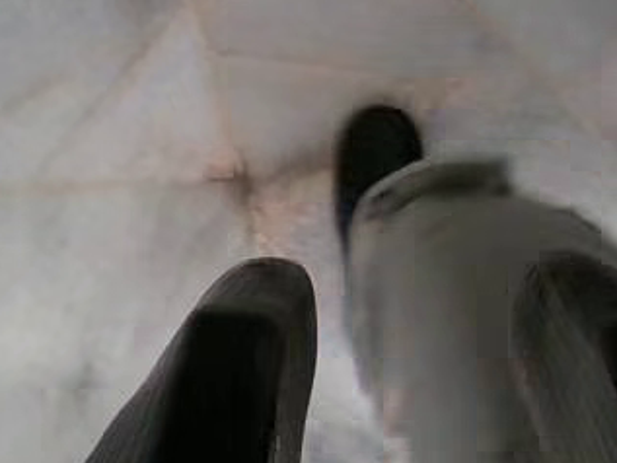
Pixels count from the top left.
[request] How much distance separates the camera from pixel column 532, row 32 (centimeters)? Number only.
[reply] 58.9
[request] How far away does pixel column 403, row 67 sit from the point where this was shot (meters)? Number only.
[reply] 0.604
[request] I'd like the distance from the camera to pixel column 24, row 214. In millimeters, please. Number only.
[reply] 663
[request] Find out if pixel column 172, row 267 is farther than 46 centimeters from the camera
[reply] yes
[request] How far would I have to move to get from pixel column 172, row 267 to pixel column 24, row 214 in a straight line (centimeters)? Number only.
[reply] 12.8
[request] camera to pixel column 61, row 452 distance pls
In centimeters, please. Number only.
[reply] 70.4
